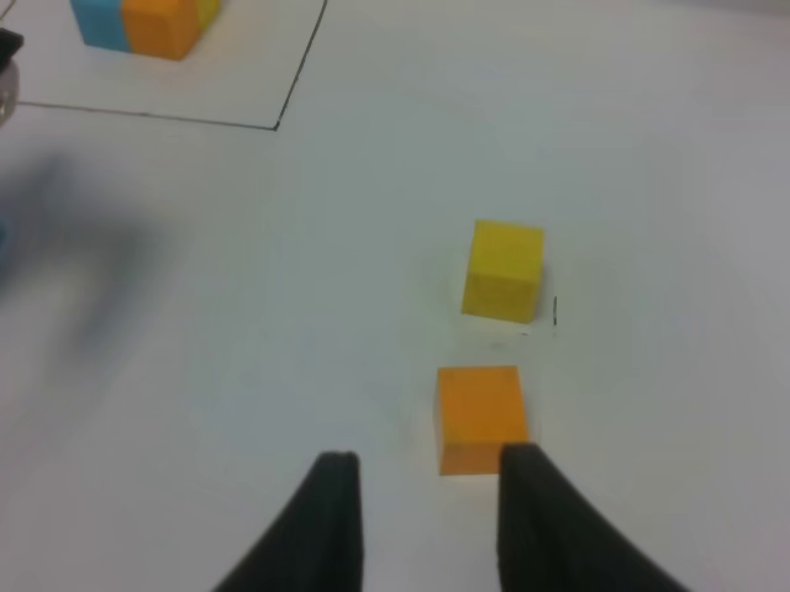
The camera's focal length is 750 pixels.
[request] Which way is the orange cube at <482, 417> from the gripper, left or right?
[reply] To grasp the orange cube at <482, 417>, the jaws have to slide right.
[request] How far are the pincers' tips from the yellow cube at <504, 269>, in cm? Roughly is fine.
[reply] The yellow cube at <504, 269> sits 30 cm from the gripper's fingertips.
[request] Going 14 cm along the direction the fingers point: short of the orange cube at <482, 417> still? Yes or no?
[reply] yes
